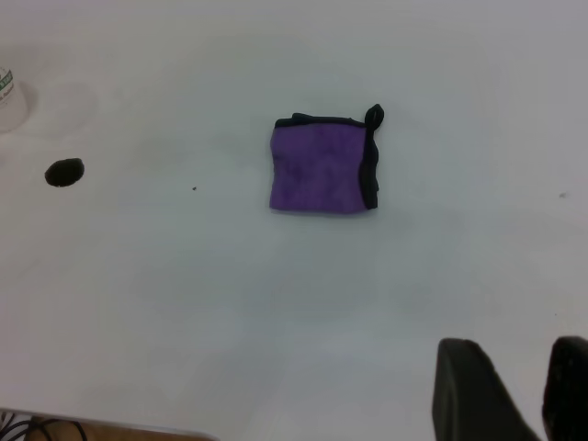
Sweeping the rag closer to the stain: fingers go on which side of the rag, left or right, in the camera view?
right
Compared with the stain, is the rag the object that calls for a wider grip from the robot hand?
yes
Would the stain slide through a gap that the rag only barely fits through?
yes
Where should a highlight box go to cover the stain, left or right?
left
